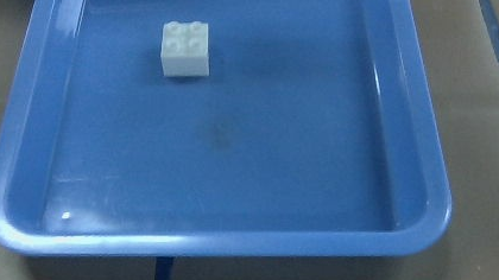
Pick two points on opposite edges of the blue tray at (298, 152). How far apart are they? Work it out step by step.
Actual size ≈ 26.2 cm
Edge pixels: (12, 90), (427, 90)
Size in the image = 427 − 12 = 415 px
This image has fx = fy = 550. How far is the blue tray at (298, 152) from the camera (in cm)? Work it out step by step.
Depth = focal length × actual size / size in the image = 550 × 26.2 / 415 = 34.7 cm
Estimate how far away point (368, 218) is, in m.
0.335
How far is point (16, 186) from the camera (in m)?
0.320
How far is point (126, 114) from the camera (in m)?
0.376
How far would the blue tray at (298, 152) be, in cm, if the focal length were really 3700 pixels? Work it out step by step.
Depth = focal length × actual size / size in the image = 3700 × 26.2 / 415 = 233.6 cm
